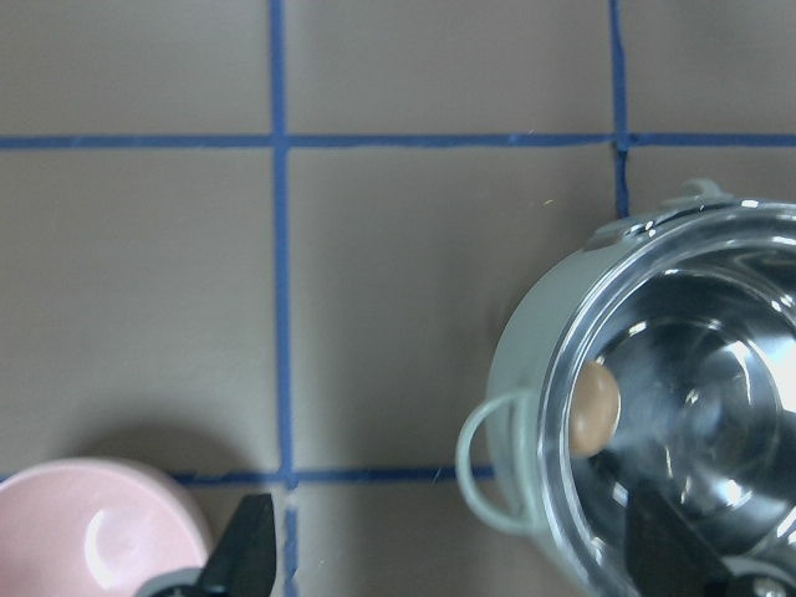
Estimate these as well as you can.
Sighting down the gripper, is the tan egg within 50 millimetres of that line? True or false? False.
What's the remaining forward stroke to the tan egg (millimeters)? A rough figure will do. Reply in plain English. Depth-wise, along the approach, the tan egg lies in front of the fingers by 172 millimetres.
